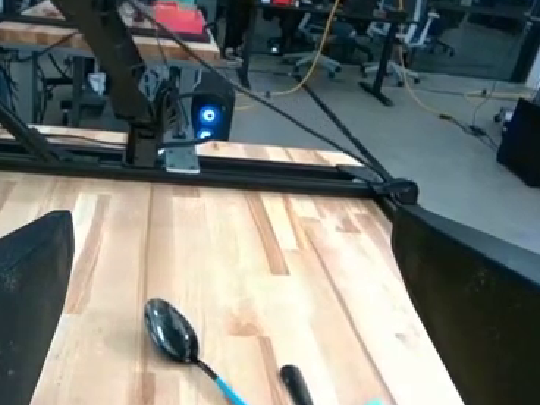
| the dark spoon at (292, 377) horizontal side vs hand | right |
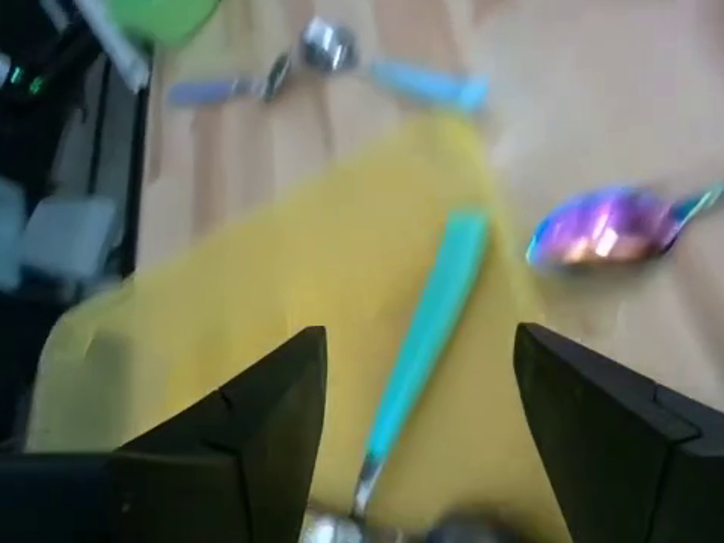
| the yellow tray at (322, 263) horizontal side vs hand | left |
